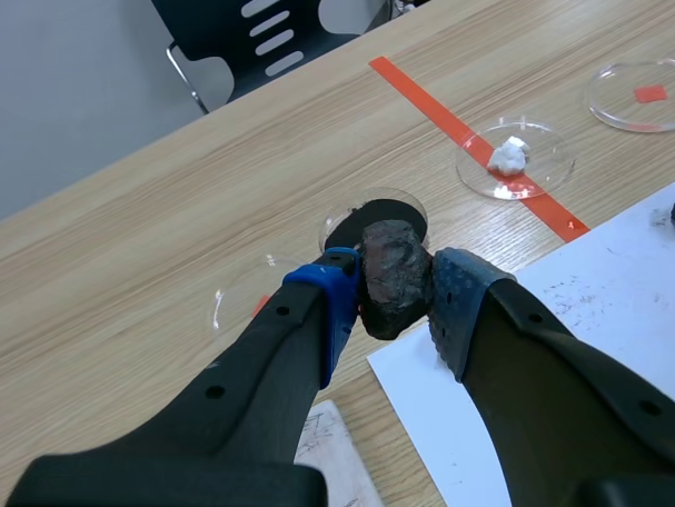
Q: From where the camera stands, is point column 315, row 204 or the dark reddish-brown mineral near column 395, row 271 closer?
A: The dark reddish-brown mineral near column 395, row 271.
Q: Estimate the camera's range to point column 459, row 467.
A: 9.4 in.
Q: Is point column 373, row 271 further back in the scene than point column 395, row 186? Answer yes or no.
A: No.
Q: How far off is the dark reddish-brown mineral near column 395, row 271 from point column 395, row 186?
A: 10.1 in.
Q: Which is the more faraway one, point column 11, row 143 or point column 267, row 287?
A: Point column 11, row 143.
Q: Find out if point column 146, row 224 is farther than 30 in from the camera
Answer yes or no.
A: No.
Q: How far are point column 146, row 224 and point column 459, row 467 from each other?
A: 14.4 in.
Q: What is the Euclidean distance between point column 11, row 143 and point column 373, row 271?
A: 41.3 in.
